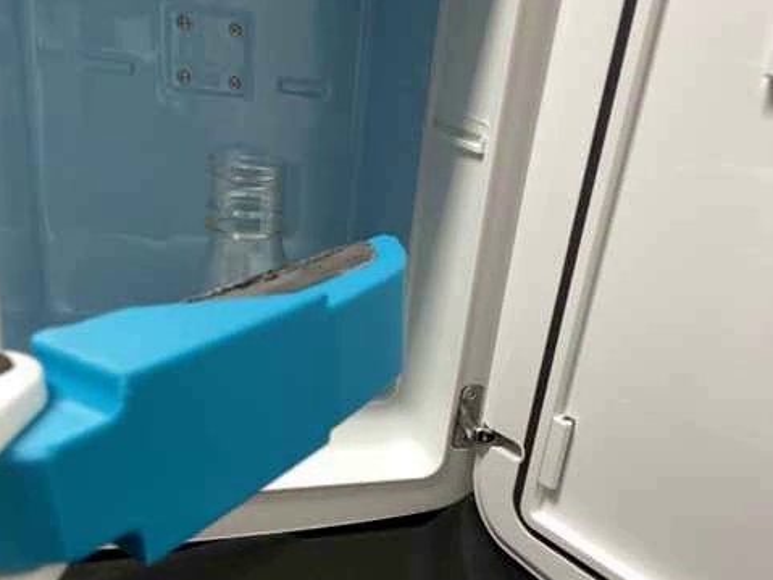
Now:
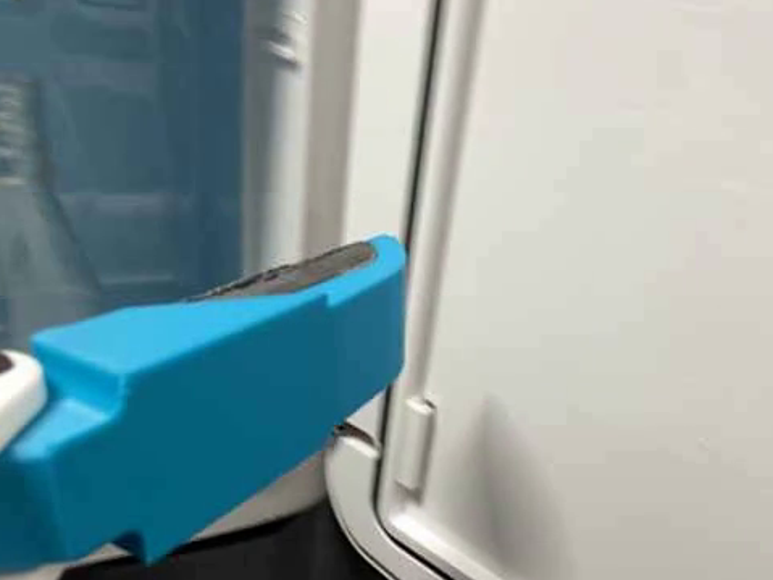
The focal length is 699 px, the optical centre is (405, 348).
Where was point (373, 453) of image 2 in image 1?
[519, 459]
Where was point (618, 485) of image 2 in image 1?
[735, 485]
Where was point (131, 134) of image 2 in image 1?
[306, 195]
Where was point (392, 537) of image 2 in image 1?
[531, 529]
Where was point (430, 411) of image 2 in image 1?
[570, 424]
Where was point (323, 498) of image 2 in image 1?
[469, 496]
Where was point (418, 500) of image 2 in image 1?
[554, 498]
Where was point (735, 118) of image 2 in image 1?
out of view
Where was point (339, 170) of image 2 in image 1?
[507, 233]
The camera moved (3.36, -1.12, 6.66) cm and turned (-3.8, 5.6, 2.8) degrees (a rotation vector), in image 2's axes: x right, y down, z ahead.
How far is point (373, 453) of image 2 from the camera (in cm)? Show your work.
Match in image 1: (519, 459)
Lens distortion: small
With the camera's turn undone = (519, 459) rotated by (3.8, -5.6, -2.8) degrees = (453, 407)
Parallax in x = 453 − 373 = 80 px
Pixels from centre = 453 − 405 = 48 px
Depth = (focal length × move right − pixels from centre × move ahead) / parallax = (699 × 3.36 − 48 × 6.66) / 80 = (2348.64 − 319.68) / 80 = 2028.96 / 80 = 25.4 cm
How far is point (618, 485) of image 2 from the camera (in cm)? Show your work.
Match in image 1: (735, 485)
Lens distortion: small
With the camera's turn undone = (735, 485) rotated by (3.8, -5.6, -2.8) degrees = (657, 419)
Parallax in y = 419 − 485 = -66 px
Pixels from centre = 419 − 348 = 71 px
Depth = (focal length × move down − pixels from centre × move ahead) / parallax = (699 × (-1.12) − 71 × 6.66) / (-66) = (-782.88 − 472.86) / (-66) = -1255.74 / (-66) = 19.0 cm
